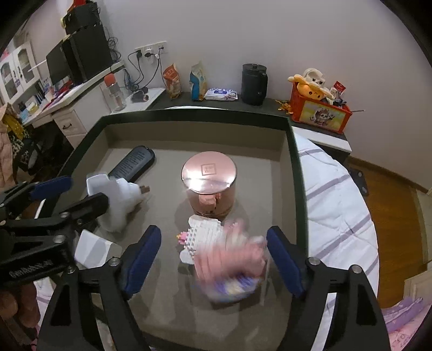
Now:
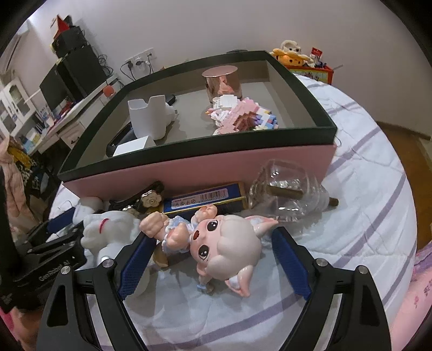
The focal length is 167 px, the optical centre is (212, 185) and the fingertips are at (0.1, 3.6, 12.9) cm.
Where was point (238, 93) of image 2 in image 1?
[227, 200]
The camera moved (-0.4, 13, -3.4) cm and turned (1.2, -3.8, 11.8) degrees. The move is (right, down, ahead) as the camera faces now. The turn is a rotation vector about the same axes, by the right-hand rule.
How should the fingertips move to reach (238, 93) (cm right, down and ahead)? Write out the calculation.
In image 1: (227, 200)
Lens distortion: too large to triangulate
Depth ~ 18.4 cm
Right of the camera ~ 3.2 cm
Down from the camera ~ -11.5 cm
From the fingertips = (right, down, depth) - fingertips = (3.2, -11.5, 18.4) - (0.1, 3.6, 12.9) = (3.1, -15.1, 5.5) cm
Would closing now pinch that exact spot? no
